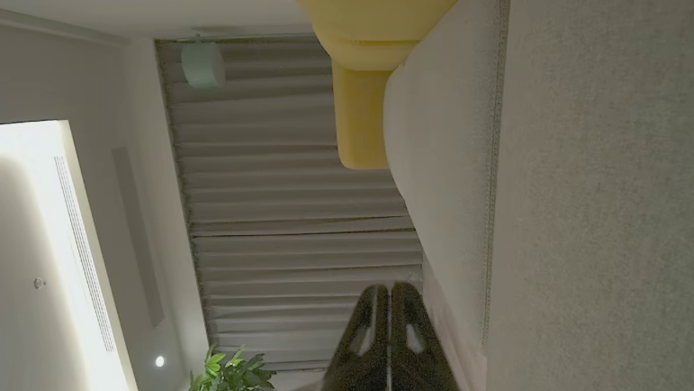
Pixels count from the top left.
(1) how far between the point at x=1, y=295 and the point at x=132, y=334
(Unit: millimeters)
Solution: 1301 millimeters
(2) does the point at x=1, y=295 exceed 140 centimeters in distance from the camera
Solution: yes
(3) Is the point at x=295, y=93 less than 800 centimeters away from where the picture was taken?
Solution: yes
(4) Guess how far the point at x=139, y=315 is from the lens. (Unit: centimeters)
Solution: 368.8 centimeters
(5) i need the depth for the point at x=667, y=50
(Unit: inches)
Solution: 6.4 inches
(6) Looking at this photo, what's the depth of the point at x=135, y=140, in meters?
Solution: 3.914 meters
